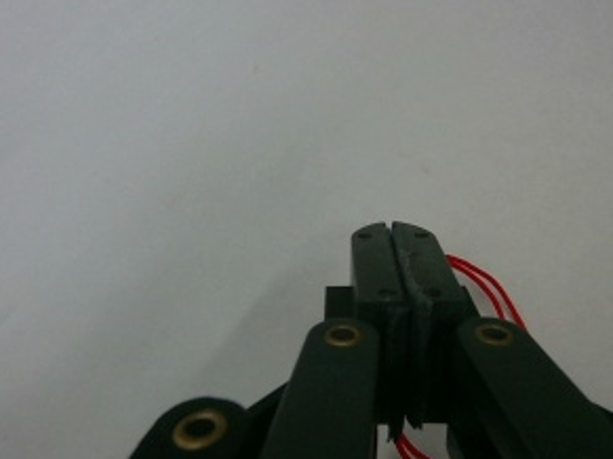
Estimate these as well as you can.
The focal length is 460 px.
Q1. Is point 603,49 in front of point 64,266, as seen from the camera? True or false?
A1. false

Q2. Give an estimate of the distance between point 346,95 and point 171,106. (in centimetres) Just the number.
A2. 6.5

Q3. Seen from the camera, which is farther off, point 127,447 or point 171,106?
A3. point 171,106

Q4. Point 506,270 vs point 346,95: is the first one nearer the camera? True or false?
A4. true

Q5. What distance separates point 542,335 from the camera, in centimetres? Just the number.
A5. 12.1

